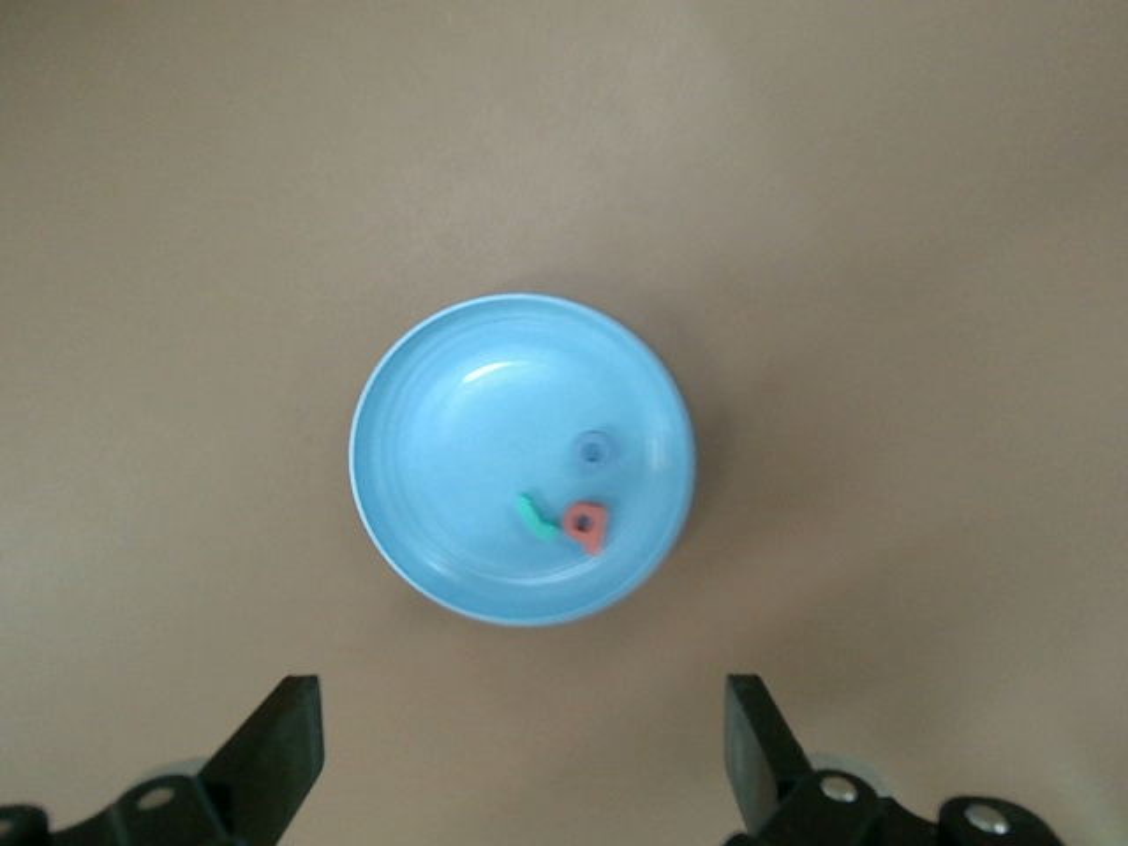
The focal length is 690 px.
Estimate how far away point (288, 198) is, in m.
0.381
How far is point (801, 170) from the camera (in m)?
0.376
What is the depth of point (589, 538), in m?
0.410
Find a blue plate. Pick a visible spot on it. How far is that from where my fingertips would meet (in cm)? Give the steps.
Where the fingertips would meet: pixel (526, 689), depth ≈ 16.4 cm
Blue plate: pixel (519, 406), depth ≈ 40.0 cm
Ahead = object depth − fingertip depth = 40.0 − 16.4 = 23.6 cm
Right of the fingertips ≈ -1.9 cm
Down from the fingertips ≈ -7.7 cm
Distance = √(ahead² + right² + down²) = √(23.6² + (-1.9)² + (-7.7)²) = 24.9 cm
